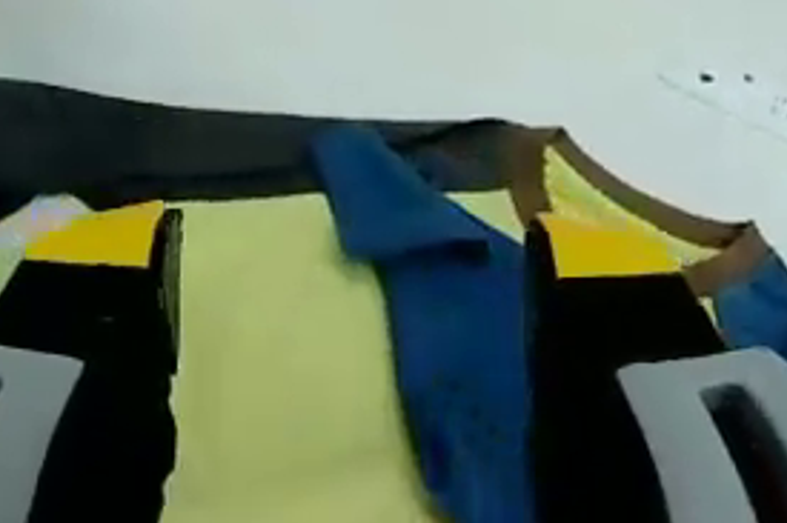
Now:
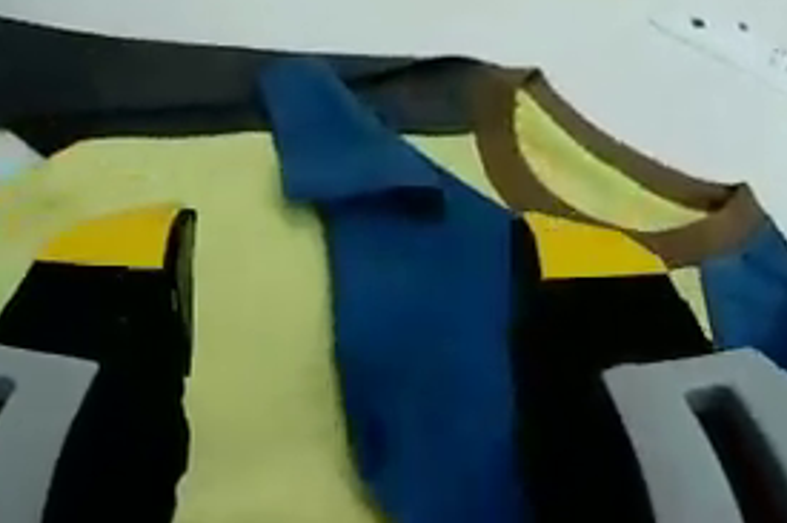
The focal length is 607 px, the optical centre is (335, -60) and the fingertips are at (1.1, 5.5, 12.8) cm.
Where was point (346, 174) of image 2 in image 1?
[399, 231]
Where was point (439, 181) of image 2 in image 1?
[482, 234]
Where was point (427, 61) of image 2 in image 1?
[462, 124]
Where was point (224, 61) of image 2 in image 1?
[276, 128]
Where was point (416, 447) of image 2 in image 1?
[473, 467]
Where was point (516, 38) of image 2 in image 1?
[533, 98]
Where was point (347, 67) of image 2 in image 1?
[393, 132]
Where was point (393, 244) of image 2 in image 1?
[446, 293]
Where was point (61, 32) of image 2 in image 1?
[111, 100]
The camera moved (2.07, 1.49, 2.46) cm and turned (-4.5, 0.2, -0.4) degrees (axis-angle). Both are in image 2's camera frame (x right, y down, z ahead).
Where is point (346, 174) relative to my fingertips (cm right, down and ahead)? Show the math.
Match in image 1: (399, 231)
Lens distortion: too large to triangulate
Estimated depth ≈ 22.2 cm
Right of the camera ≈ 0.4 cm
Down from the camera ≈ 9.1 cm
From the fingertips = (right, down, depth) - fingertips = (0.4, 9.1, 22.2) - (1.1, 5.5, 12.8) = (-0.7, 3.6, 9.4) cm
Is that point where the fingertips would close? no
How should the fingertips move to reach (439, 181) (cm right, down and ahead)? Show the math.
Match in image 1: (482, 234)
Lens distortion: too large to triangulate
Estimated depth ≈ 21.8 cm
Right of the camera ≈ 4.0 cm
Down from the camera ≈ 9.3 cm
From the fingertips = (right, down, depth) - fingertips = (4.0, 9.3, 21.8) - (1.1, 5.5, 12.8) = (2.9, 3.8, 9.0) cm
Is that point where the fingertips would close? no
